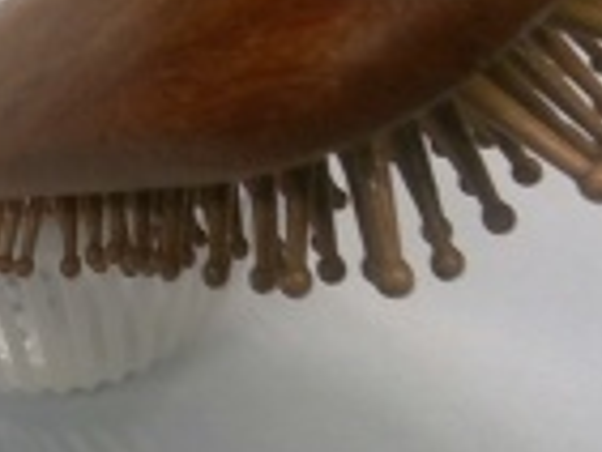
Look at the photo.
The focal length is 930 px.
Question: Quick one: the spot at (437, 407) or the spot at (36, 253), which is farther out from the camera?
Answer: The spot at (437, 407).

Question: From the camera, how far is the spot at (352, 364)?
Answer: Its depth is about 9.6 inches.

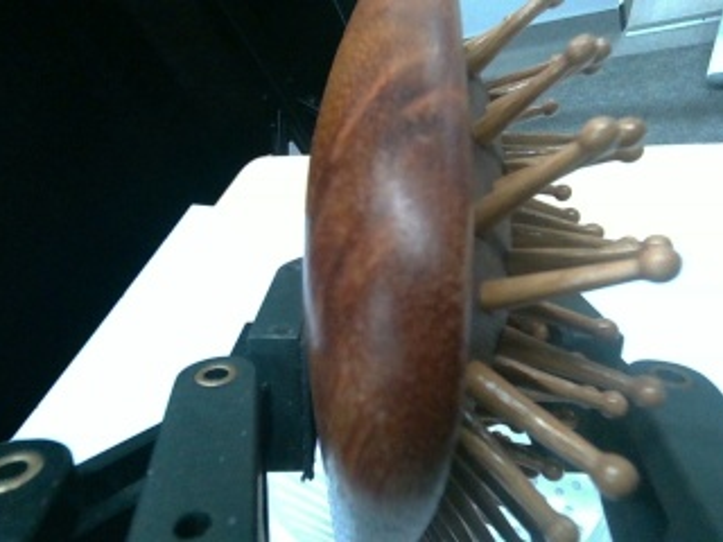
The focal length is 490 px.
Question: Quick one: the spot at (199, 127) or the wooden hairbrush seen at (392, 260), which is farther out from the camera?
Answer: The spot at (199, 127).

Question: From the camera, how far is the spot at (3, 389)?
Answer: Its depth is about 40.2 inches.

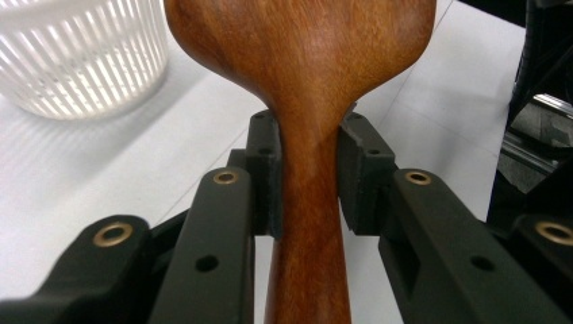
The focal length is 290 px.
Question: Quick one: the spot at (535, 170) or the basket seen at (83, 56), which is farther out from the camera?
Answer: The spot at (535, 170).

Question: From the camera, how far is the hairbrush seen at (304, 69)?
Answer: Its depth is about 3.3 inches.

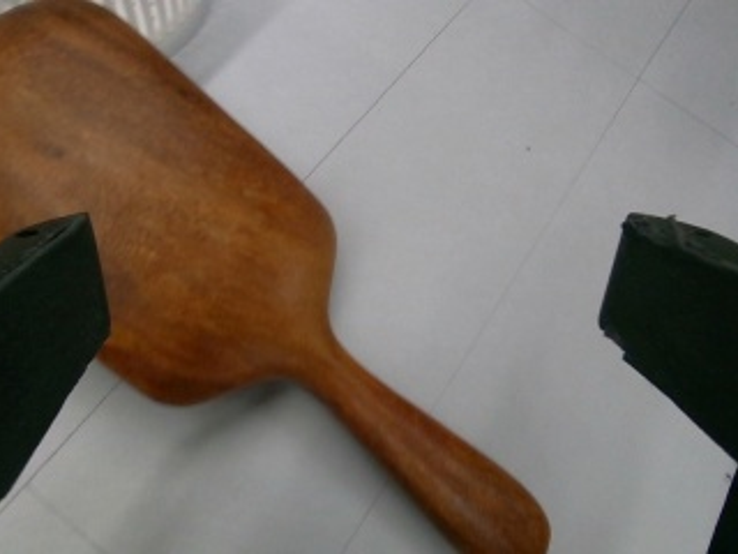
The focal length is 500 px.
Question: From the camera, how far is the wooden paddle seen at (157, 231)?
Answer: Its depth is about 5.4 inches.

